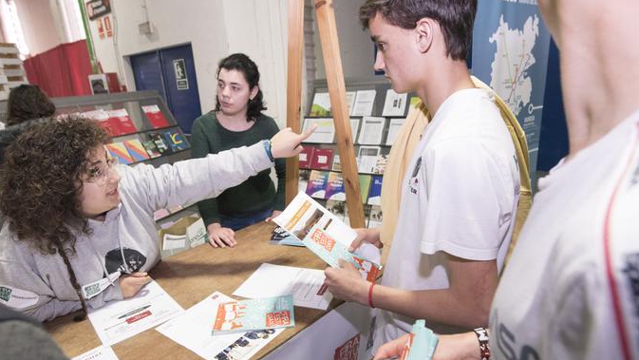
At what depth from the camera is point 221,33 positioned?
427cm

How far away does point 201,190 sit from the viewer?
1738 mm

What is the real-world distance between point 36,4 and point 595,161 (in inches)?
449

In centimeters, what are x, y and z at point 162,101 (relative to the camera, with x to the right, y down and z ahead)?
(-154, -76, 360)

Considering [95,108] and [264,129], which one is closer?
[264,129]

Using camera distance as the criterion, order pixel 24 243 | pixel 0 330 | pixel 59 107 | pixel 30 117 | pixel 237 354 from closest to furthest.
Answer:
pixel 0 330
pixel 237 354
pixel 24 243
pixel 30 117
pixel 59 107

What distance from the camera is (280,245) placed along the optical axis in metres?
1.87

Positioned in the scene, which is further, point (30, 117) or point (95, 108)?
point (95, 108)

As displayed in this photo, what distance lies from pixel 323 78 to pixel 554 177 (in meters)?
3.86

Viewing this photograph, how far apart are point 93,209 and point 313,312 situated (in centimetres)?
95

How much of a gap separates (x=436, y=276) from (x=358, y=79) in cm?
269

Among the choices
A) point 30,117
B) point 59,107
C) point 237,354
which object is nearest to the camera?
point 237,354

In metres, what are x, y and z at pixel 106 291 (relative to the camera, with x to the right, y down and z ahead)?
(-0.83, 0.44, 1.39)

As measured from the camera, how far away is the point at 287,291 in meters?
1.42

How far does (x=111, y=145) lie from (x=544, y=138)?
4630 mm

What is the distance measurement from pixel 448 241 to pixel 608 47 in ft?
1.97

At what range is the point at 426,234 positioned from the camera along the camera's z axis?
966 millimetres

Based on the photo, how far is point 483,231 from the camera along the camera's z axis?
0.93 m

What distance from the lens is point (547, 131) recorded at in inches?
173

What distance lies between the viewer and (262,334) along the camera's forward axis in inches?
47.1

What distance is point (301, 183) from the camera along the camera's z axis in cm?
361

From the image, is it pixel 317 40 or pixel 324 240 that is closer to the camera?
pixel 324 240

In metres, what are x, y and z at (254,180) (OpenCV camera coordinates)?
(-0.43, 0.00, 2.41)
